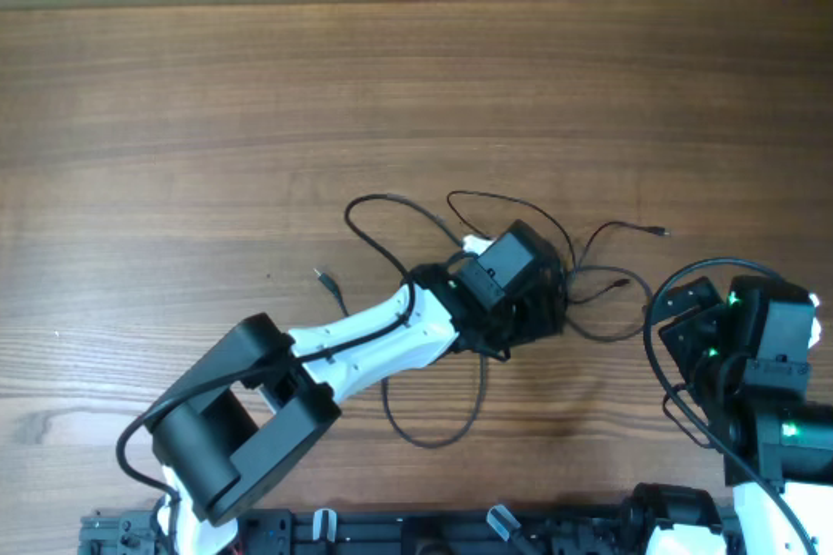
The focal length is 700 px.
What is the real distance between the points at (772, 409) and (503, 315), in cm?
27.8
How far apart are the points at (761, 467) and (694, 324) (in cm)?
20.1
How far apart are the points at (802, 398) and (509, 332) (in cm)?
28.5
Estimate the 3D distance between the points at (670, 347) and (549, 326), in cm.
12.6
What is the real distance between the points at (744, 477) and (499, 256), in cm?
27.1
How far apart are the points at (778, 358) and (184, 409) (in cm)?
44.0
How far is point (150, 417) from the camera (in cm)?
48.0
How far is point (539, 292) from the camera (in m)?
0.765
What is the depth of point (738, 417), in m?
0.511
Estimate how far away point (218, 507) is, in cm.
45.8
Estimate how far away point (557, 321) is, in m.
0.768
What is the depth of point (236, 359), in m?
0.463
